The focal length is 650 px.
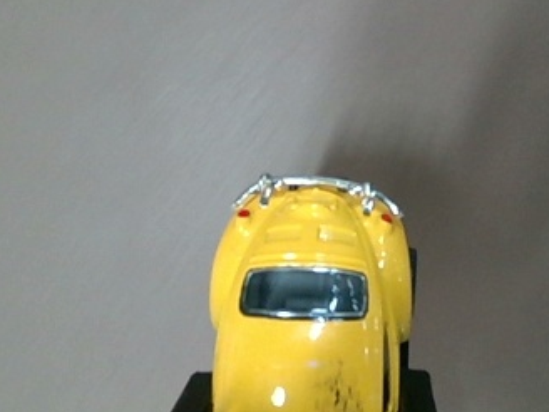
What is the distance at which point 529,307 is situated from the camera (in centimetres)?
20.3

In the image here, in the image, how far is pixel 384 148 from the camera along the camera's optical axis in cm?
20.0

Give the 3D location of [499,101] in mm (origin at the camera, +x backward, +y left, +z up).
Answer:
(-191, -69, 32)

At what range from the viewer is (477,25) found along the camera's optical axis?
0.613 feet

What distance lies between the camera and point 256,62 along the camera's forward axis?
201 millimetres

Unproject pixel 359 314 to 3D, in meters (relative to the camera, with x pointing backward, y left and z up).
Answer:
(-0.125, -0.016, -0.021)

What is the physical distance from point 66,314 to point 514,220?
0.15 meters

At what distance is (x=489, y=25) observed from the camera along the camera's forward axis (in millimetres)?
186

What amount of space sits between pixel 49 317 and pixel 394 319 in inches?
5.55

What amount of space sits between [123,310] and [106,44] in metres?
0.09

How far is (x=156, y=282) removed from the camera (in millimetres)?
223

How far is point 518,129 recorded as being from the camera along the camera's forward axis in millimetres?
192

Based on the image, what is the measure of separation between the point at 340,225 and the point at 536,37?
0.10 m

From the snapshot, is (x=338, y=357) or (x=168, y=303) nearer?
(x=338, y=357)

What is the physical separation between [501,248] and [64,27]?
0.15 m

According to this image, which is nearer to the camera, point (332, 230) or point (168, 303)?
point (332, 230)

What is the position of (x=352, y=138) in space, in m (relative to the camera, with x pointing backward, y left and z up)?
(-0.201, -0.024, 0.021)

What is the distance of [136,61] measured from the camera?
0.679 feet

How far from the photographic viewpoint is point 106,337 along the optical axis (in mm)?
230

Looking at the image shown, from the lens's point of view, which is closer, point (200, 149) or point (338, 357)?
point (338, 357)

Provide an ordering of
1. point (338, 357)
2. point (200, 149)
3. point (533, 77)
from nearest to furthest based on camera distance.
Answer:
1. point (338, 357)
2. point (533, 77)
3. point (200, 149)

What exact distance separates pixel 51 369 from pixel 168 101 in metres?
0.10

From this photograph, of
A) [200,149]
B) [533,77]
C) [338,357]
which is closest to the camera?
[338,357]
